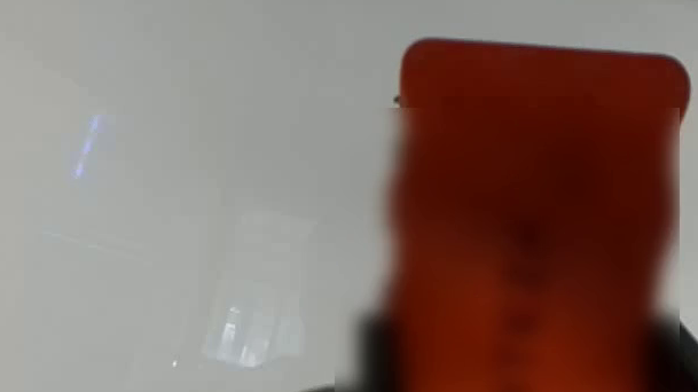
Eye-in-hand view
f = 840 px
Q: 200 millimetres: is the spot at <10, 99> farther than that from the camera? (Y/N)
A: Y
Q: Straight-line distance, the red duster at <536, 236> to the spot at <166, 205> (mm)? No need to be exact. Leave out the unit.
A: 188
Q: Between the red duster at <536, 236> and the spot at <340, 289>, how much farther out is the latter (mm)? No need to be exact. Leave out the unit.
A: 169
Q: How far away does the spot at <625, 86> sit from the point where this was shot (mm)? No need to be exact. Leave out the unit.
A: 156
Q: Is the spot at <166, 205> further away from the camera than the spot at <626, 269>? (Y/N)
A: Y
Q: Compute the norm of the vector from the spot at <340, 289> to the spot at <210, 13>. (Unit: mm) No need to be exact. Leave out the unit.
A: 113
